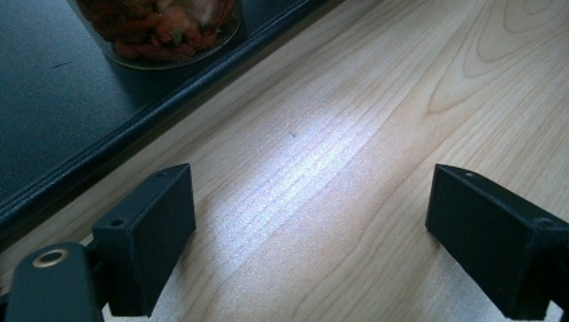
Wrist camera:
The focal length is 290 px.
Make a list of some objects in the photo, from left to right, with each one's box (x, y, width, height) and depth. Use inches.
1. black tray: [0, 0, 329, 248], 4.4 in
2. clear glass jar: [68, 0, 172, 70], 4.1 in

